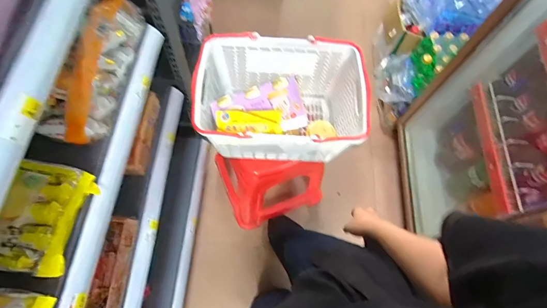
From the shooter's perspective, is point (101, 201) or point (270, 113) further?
point (270, 113)

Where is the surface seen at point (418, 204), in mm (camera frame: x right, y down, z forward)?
(588, 207, 1275)

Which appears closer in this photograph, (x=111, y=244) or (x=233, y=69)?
(x=111, y=244)

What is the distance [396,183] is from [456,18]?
75.4cm

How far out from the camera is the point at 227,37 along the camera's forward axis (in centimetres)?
86.9

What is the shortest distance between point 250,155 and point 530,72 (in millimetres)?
868

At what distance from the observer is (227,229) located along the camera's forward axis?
130.4cm

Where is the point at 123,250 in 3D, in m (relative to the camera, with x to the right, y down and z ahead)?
(-0.359, 0.231, 0.752)

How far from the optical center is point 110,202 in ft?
1.961

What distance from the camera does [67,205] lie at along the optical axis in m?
0.527

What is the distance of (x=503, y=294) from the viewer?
0.732 feet

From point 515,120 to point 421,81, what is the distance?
414mm

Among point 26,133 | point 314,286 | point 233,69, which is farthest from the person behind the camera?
point 233,69

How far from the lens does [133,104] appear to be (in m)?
0.676

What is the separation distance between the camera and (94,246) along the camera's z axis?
57.1cm

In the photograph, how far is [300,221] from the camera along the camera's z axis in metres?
1.411

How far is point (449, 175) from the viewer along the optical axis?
1.330 metres

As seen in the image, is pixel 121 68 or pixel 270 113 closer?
pixel 121 68

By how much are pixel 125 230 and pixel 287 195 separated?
0.771 m

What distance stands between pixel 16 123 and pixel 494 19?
1.214 m

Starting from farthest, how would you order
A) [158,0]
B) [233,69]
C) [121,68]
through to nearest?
[233,69]
[158,0]
[121,68]

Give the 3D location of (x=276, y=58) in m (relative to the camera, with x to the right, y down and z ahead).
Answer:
(0.009, -0.287, 0.941)

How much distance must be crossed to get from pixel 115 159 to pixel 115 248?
9.87 inches
